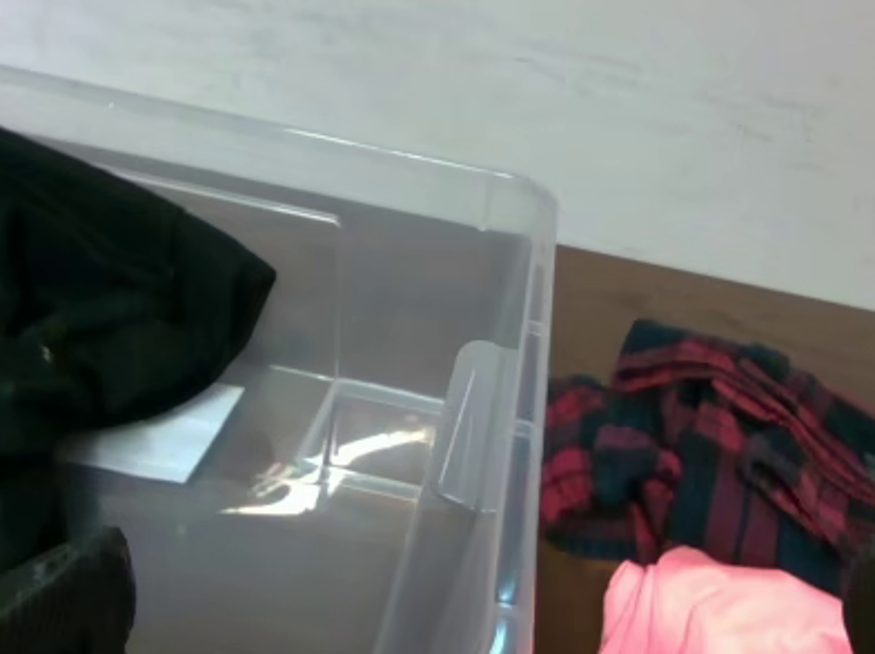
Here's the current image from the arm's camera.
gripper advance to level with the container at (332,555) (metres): 0.16
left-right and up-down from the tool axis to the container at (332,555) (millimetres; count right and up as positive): [-64, -137]
